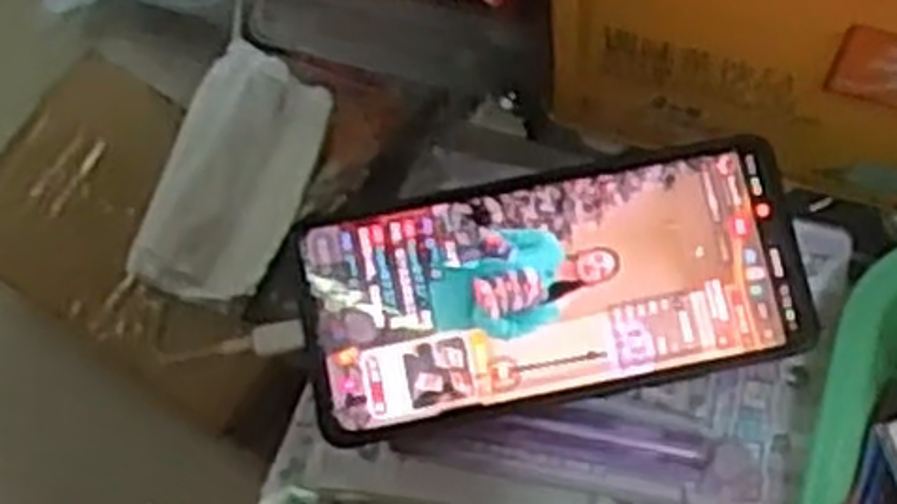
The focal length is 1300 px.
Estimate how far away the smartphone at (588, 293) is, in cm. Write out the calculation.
Edge pixels: (305, 343), (799, 241)
True span parallel to the image plane ≈ 16.8 cm
Apparent span = √((799 − 305)² + (343 − 241)²) = 504 px
Depth = focal length × true span / apparent span = 1300 × 16.8 / 504 = 43.3 cm
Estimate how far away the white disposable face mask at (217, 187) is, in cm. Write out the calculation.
Edge pixels: (283, 60), (185, 300)
True span parallel to the image plane ≈ 9.3 cm
Apparent span = √((283 − 185)² + (300 − 60)²) = 259 px
Depth = focal length × true span / apparent span = 1300 × 9.3 / 259 = 46.7 cm
